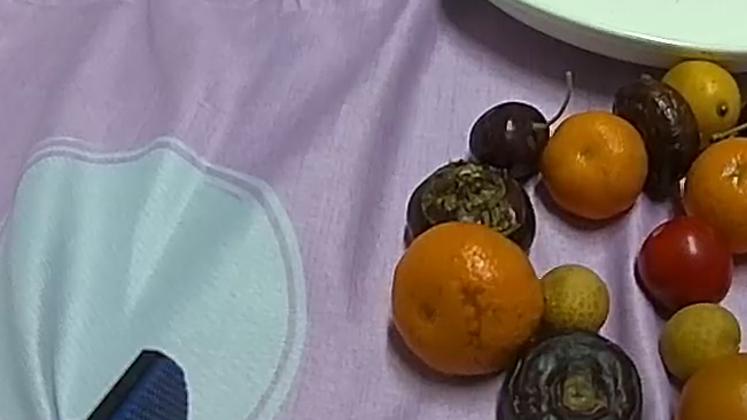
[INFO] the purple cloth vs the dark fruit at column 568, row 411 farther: the purple cloth
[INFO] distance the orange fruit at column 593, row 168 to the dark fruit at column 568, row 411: 8.9 cm
